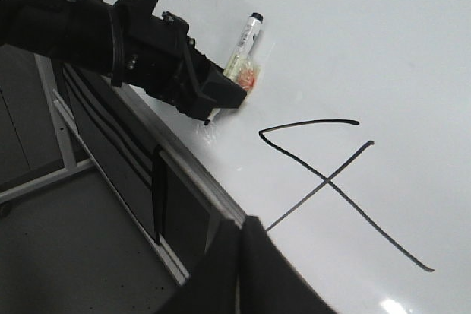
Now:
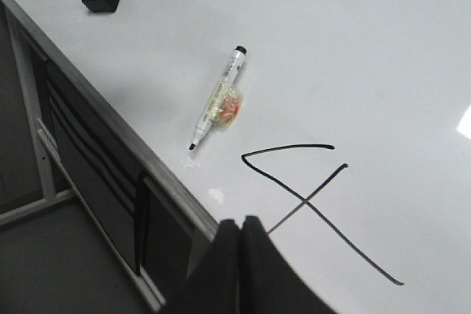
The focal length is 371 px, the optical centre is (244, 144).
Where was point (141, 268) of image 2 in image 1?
[161, 237]
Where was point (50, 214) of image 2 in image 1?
[72, 183]
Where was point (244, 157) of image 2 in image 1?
[261, 132]
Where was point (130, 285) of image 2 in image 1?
[151, 251]
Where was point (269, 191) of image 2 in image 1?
[288, 170]
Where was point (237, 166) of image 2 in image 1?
[254, 143]
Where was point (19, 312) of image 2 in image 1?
[46, 276]
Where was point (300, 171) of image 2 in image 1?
[321, 148]
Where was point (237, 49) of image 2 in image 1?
[253, 16]
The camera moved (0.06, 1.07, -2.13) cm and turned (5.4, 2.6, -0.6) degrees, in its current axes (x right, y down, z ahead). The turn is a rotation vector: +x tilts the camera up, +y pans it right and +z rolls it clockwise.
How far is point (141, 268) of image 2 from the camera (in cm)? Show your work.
Same point in image 1: (161, 237)
Lens distortion: small
Without the rotation = (161, 237) rotated by (-5.4, -2.6, 0.6) degrees = (139, 275)
Shift in y = 275 - 268 = 7 px, too small to triangulate
Depth by eye ~ 76.4 cm
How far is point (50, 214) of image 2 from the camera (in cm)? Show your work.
Same point in image 1: (72, 183)
Lens distortion: small
Without the rotation = (72, 183) rotated by (-5.4, -2.6, 0.6) degrees = (48, 218)
Shift in y = 218 - 214 = 4 px, too small to triangulate
Depth by eye ~ 139.1 cm
